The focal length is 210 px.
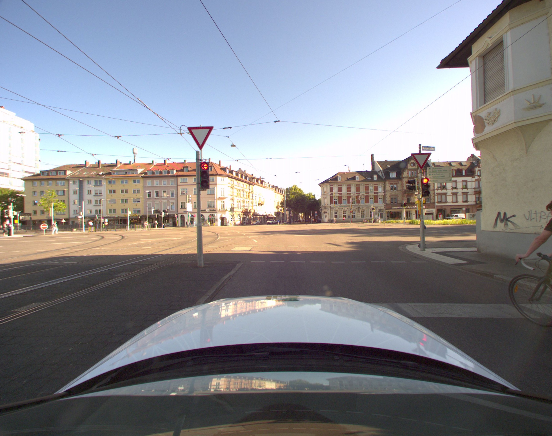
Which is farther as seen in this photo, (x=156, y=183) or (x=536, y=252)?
(x=156, y=183)

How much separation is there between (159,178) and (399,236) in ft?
204

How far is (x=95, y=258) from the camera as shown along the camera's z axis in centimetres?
796

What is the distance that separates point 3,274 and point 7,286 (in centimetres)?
191

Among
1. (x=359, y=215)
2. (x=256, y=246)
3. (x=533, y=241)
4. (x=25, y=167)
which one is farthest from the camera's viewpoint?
(x=25, y=167)

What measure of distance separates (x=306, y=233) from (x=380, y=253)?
406 inches

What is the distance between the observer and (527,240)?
280 cm

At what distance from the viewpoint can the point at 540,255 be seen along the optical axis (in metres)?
2.85

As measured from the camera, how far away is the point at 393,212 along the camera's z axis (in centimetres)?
5718

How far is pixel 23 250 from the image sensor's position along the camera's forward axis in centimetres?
1169

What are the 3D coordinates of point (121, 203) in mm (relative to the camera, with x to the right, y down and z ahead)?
(-45020, -3690, 58551)

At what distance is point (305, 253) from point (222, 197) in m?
53.1

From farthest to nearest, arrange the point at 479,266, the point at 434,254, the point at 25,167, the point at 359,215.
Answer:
the point at 25,167 > the point at 359,215 > the point at 434,254 > the point at 479,266

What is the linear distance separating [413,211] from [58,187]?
328 ft

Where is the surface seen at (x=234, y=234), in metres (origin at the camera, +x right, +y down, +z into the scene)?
(-4.09, 1.58, 18.53)

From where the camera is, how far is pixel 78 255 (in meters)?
8.91

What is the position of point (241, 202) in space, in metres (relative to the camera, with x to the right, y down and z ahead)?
(-12.60, -4.63, 68.09)

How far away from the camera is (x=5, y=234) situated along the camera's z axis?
25.3 meters

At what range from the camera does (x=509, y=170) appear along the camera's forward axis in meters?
6.58

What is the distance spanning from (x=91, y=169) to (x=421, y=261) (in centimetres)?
8404

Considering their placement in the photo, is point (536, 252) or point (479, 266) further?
point (479, 266)

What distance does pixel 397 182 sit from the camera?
5736 cm
